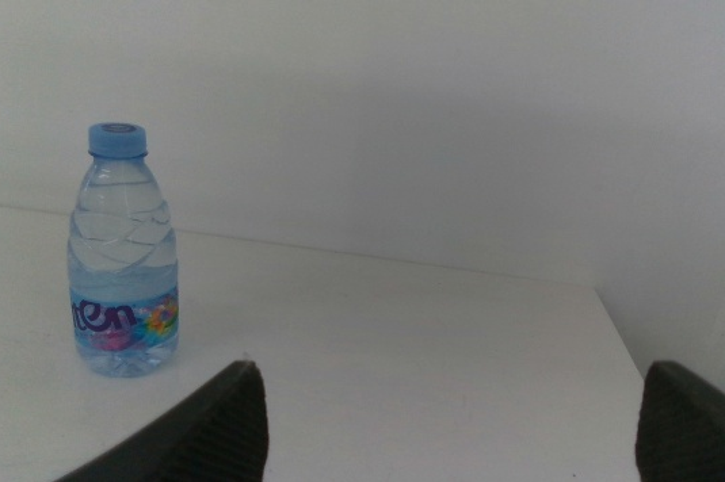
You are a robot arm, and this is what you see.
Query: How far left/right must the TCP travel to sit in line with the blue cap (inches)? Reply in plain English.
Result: Roughly 7.4 inches left for the blue cap.
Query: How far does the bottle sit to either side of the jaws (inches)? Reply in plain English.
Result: About 7.6 inches left.
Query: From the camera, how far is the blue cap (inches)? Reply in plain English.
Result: It's 14.4 inches away.
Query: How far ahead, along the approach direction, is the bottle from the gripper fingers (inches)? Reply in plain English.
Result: About 9.9 inches along the axis.
